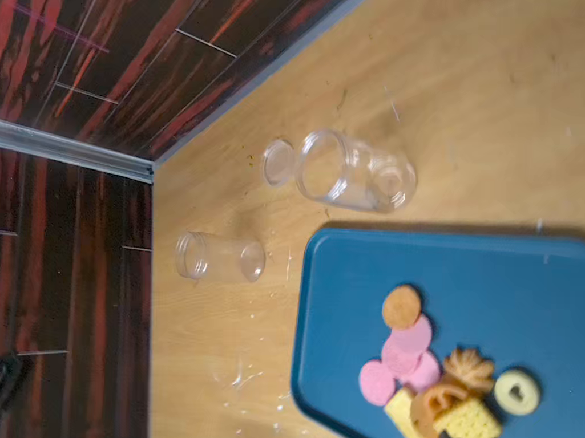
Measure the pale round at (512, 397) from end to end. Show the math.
Real size ~ 3.4 cm
Edge pixels: (501, 408), (532, 378)
Size in the image = sqrt((532 - 501)**2 + (408 - 378)**2) = 43 px
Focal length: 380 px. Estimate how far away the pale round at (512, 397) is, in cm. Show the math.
Depth = focal length * real size / size in the image = 380 * 3.4 / 43 = 30.0 cm
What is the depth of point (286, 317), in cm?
53.7
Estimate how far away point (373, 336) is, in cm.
42.3
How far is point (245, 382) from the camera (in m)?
0.59
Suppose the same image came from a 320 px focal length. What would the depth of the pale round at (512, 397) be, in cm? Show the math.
Depth = focal length * real size / size in the image = 320 * 3.4 / 43 = 25.3 cm
